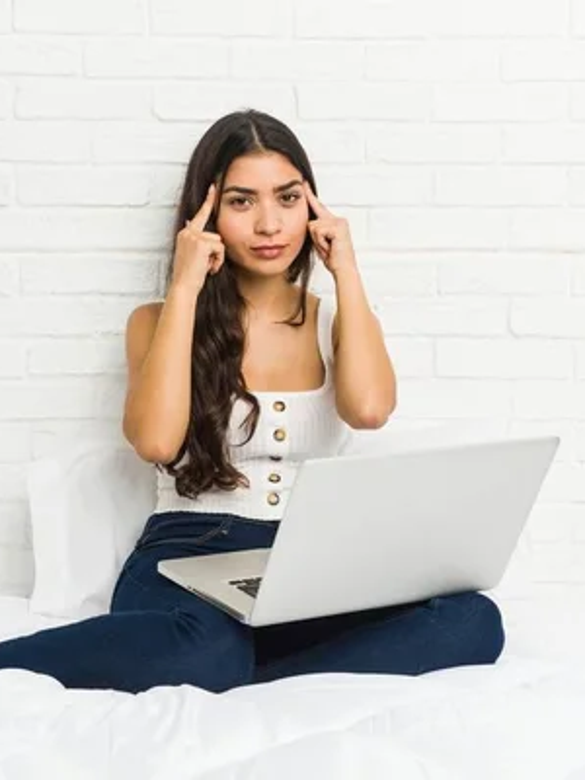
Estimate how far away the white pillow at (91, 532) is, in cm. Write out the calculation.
Opposite edges: (90, 447), (90, 617)
True size ≈ 26.1 cm
Size in the image = 617 − 447 = 170 px
Focal length ≈ 1340 px
Depth = focal length × true size / size in the image = 1340 × 26.1 / 170 = 205.7 cm
